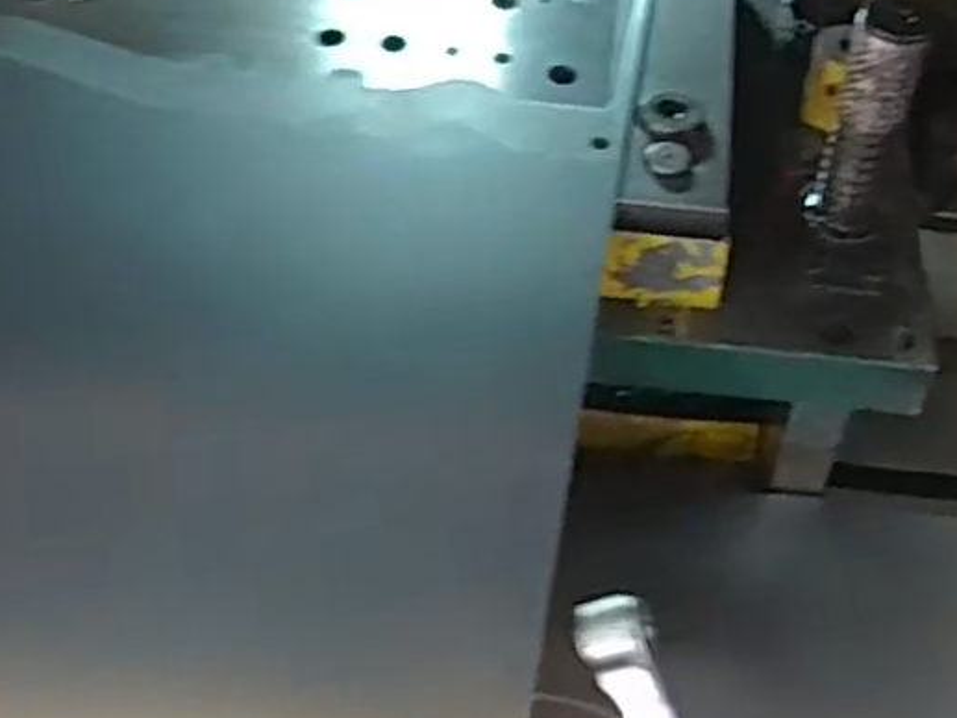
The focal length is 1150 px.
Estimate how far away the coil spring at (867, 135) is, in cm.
64.4
